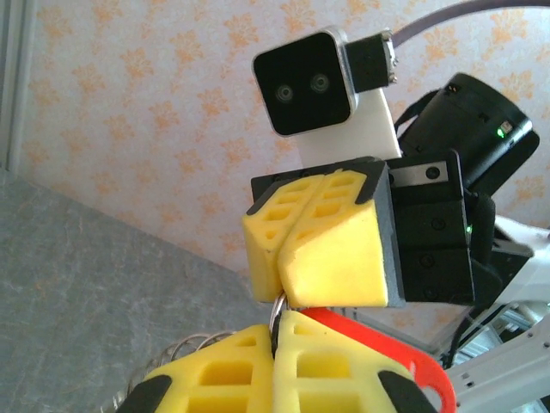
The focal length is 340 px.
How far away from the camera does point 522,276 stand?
251 mm

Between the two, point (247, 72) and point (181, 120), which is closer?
point (247, 72)

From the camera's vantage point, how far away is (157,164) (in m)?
0.65

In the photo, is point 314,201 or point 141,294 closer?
point 314,201

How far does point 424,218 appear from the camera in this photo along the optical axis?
0.15 meters

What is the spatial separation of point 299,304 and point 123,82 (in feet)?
2.00

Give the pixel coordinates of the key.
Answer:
(404,356)

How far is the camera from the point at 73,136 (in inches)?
25.14

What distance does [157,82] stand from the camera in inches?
22.90

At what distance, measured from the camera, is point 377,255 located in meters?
0.10

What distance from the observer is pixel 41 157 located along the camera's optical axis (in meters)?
0.67

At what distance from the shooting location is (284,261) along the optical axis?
0.307 ft

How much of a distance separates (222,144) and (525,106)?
0.51 m

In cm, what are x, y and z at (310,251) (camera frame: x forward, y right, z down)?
(9.6, 1.1, 1.3)

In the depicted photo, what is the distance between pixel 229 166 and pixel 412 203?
1.667 feet

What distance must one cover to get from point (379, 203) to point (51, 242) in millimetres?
586

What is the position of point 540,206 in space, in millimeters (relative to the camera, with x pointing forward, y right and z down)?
(618, 497, -1)

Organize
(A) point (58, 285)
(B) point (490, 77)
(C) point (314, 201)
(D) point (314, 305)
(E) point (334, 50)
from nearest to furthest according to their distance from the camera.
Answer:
(D) point (314, 305), (C) point (314, 201), (E) point (334, 50), (A) point (58, 285), (B) point (490, 77)
